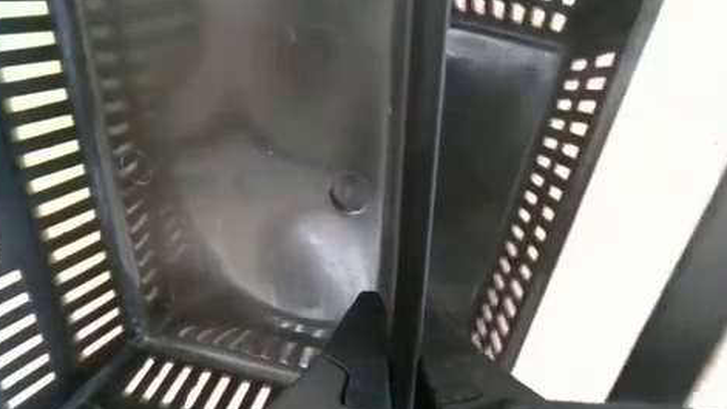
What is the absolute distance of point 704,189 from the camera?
0.227 m

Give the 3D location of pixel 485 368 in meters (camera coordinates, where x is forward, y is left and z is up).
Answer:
(0.069, -0.017, -0.023)

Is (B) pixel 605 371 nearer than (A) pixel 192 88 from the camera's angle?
No

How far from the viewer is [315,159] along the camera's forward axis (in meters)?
0.166

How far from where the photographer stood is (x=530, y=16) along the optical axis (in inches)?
7.20

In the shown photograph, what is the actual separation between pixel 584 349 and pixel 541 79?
0.139 meters

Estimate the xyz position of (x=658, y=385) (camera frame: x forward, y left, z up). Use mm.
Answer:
(245, -143, -88)

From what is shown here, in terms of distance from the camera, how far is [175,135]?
0.573ft

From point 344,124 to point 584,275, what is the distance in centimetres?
15.5

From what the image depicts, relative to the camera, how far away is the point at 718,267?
231 millimetres

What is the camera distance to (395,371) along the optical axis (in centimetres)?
7.8

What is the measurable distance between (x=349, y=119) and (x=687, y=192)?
0.166 m

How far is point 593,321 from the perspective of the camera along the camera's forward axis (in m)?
0.248

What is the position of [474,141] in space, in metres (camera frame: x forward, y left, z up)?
(0.211, -0.046, 0.026)

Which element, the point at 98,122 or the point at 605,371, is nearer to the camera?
the point at 98,122

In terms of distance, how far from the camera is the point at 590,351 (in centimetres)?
25.1

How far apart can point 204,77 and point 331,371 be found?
128 millimetres

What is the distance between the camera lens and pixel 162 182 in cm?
18.2

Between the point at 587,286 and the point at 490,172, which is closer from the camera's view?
the point at 490,172

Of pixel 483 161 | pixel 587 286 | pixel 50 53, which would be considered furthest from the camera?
pixel 587 286

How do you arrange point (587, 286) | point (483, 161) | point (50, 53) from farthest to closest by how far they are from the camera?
1. point (587, 286)
2. point (483, 161)
3. point (50, 53)

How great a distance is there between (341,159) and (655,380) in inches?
7.75
